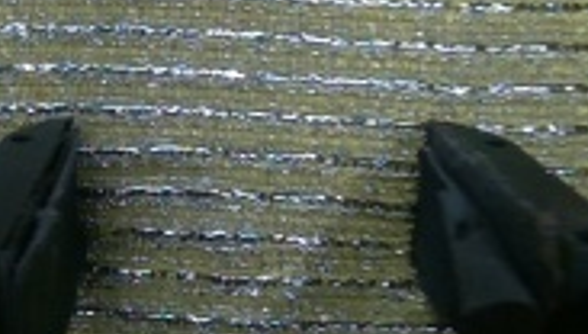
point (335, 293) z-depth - 100 millimeters.
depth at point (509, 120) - 106 millimeters.
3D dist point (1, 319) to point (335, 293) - 49 millimeters.
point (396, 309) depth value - 101 millimeters.
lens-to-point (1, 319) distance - 65 millimeters.
